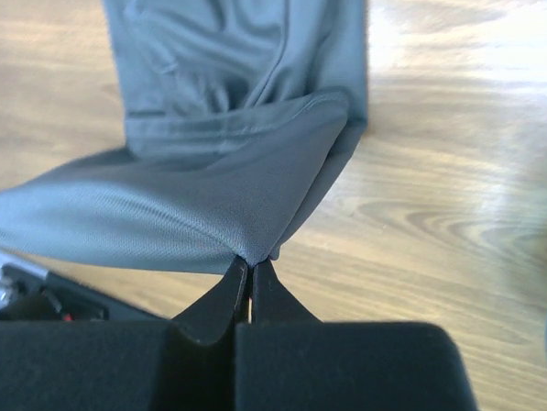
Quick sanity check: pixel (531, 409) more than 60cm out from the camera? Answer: no
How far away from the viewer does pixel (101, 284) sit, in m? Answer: 0.443m
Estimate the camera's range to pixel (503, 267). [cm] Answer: 25.4cm
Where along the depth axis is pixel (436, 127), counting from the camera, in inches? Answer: 9.6in
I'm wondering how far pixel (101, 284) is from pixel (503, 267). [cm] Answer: 42.7cm
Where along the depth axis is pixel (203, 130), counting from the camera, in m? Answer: 0.300m
